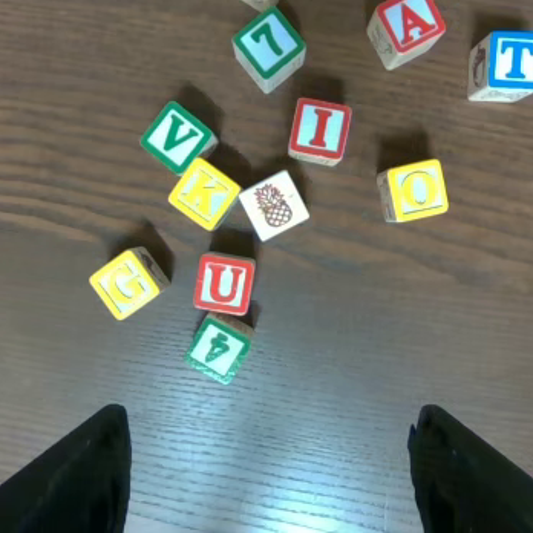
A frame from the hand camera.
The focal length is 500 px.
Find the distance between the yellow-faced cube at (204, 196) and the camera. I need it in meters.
Close to 0.27 m.
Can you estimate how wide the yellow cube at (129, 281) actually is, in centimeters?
Around 4 cm across.
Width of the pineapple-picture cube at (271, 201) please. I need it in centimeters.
3 cm or so.
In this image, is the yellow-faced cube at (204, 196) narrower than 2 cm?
no
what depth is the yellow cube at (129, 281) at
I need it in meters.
Somewhere near 0.28 m.
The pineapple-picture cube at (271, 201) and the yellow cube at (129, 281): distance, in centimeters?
Somewhere around 9 cm.
